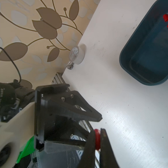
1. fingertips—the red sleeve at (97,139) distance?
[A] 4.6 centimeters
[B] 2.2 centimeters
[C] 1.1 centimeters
C
